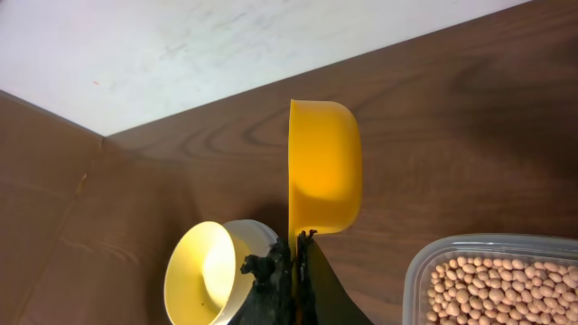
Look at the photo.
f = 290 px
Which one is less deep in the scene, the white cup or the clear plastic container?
The clear plastic container
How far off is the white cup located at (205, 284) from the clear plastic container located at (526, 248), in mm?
Around 341 millimeters
